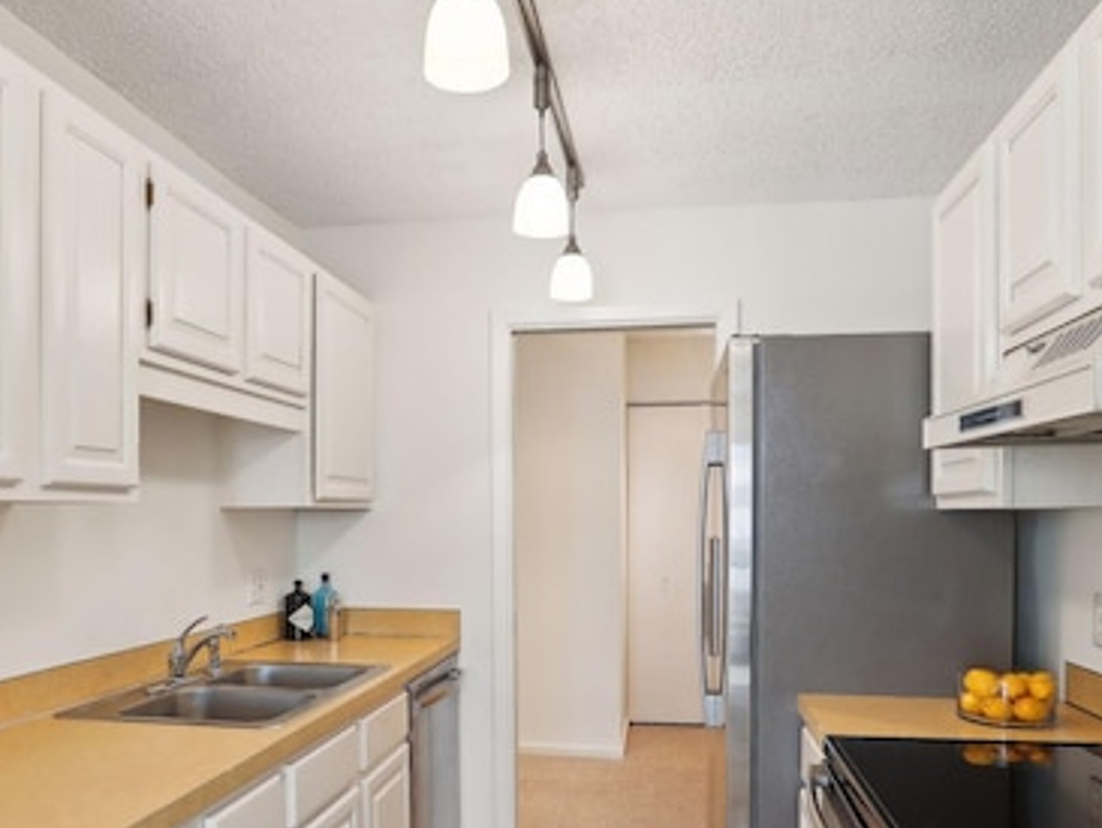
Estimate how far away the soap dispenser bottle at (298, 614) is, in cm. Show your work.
Edges: (297, 579), (297, 641)
Real span ≈ 23.0 cm
Span in the image = 641 - 579 = 62 px
Focal length ≈ 870 px
Depth = focal length · real span / span in the image = 870 · 23.0 / 62 = 322.7 cm
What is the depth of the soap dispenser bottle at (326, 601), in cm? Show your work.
Edges: (325, 571), (325, 639)
Real span ≈ 25.5 cm
Span in the image = 639 - 571 = 68 px
Depth = focal length · real span / span in the image = 870 · 25.5 / 68 = 326.2 cm
